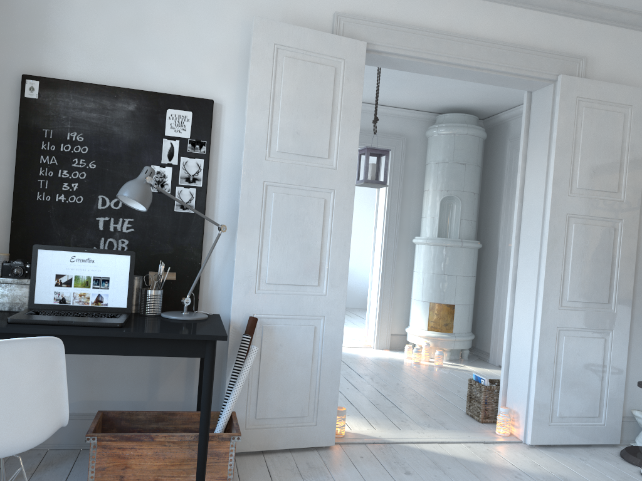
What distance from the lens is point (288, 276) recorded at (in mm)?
3056

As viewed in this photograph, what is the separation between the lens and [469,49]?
132 inches

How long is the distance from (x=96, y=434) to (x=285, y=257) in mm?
1265

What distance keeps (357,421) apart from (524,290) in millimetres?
1419

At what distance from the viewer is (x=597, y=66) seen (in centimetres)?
362

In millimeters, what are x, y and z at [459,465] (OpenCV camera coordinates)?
(772, 1202, 3105)

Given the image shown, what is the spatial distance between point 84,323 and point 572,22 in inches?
133

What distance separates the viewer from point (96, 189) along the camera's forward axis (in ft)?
9.46

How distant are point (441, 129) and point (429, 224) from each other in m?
1.05

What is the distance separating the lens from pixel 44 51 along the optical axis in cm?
286

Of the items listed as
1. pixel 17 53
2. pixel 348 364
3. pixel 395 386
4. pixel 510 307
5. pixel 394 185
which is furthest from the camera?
pixel 394 185

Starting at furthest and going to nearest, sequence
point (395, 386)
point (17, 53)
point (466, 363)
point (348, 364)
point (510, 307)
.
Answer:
point (466, 363) → point (348, 364) → point (395, 386) → point (510, 307) → point (17, 53)

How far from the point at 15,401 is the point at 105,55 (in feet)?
6.33

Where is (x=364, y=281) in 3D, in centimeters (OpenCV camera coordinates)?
(83, 59, 1065)

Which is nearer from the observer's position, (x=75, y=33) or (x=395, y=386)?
(x=75, y=33)

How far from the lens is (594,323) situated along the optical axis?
11.7 ft

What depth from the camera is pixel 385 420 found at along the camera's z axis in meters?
3.82

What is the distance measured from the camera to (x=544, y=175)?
3.57m

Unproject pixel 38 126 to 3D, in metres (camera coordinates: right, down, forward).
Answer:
(-1.43, -0.63, 2.81)

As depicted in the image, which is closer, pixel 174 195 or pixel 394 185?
pixel 174 195

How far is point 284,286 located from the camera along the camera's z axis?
306 centimetres

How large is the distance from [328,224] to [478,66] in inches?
53.6

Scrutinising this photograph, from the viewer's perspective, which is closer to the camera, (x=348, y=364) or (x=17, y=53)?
(x=17, y=53)
